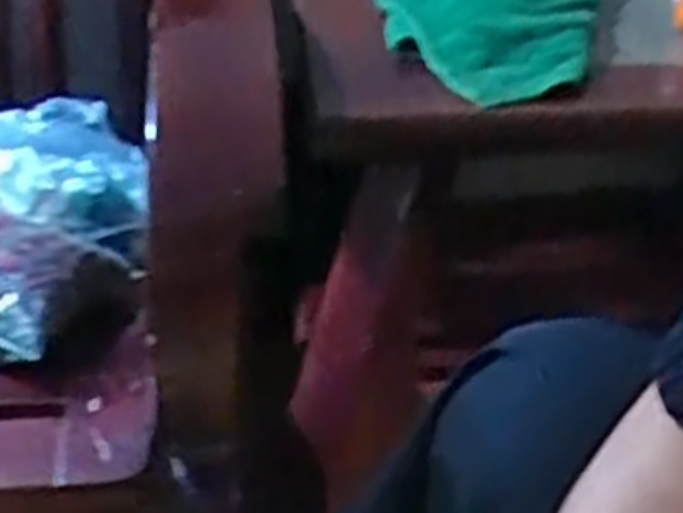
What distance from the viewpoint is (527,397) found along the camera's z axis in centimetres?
53.4

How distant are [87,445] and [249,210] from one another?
0.188 m

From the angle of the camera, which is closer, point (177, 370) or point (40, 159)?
point (177, 370)

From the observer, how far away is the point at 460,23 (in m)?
0.813

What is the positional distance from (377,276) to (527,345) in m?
0.272

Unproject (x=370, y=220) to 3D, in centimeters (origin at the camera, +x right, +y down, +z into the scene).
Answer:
(1.7, -2.1, 78.0)

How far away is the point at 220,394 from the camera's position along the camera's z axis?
0.709 metres

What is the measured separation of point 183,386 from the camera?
2.257 ft

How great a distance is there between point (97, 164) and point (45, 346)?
0.221 m

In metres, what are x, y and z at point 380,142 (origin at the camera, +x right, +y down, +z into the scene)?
(0.023, -0.067, 0.769)

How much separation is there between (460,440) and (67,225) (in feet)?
1.585

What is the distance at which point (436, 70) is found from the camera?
78.3 cm

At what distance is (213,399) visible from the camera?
0.709 meters

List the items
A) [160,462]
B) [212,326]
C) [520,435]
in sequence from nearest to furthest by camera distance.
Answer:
[520,435], [212,326], [160,462]

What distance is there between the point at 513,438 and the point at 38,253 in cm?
42.9

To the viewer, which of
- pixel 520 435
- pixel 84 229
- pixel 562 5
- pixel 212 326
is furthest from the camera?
pixel 84 229

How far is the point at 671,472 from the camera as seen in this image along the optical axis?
0.425m

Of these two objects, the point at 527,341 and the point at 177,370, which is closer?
the point at 527,341

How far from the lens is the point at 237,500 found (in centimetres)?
80.1

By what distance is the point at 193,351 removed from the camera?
0.676 m

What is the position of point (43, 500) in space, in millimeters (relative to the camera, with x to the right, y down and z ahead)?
(-169, 138, 752)

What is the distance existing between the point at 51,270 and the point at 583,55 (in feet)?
1.191

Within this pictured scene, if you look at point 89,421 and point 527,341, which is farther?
point 89,421
